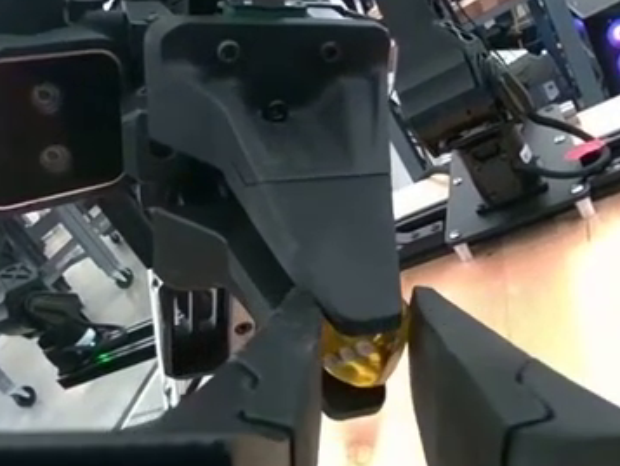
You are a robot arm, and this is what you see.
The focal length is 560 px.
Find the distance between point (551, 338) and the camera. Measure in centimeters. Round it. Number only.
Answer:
37
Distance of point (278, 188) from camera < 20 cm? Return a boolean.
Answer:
True
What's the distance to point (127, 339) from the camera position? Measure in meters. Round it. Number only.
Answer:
0.76
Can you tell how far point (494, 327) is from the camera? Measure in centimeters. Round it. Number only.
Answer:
41
